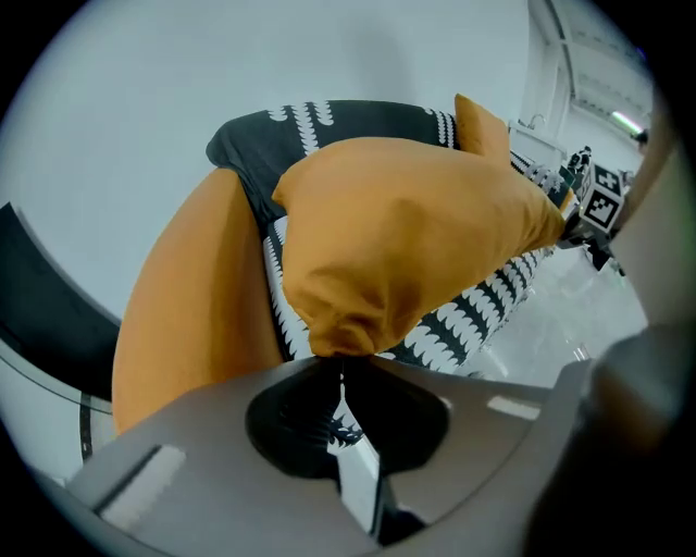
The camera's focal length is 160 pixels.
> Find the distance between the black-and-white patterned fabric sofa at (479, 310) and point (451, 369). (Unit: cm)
About 11.1 centimetres
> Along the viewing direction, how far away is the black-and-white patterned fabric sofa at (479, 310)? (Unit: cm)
About 23.2 centimetres
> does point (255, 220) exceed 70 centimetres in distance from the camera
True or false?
False
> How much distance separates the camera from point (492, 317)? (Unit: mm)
About 231 millimetres
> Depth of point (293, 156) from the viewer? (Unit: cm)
About 37.9 centimetres
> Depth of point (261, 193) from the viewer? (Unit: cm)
About 39.1 centimetres
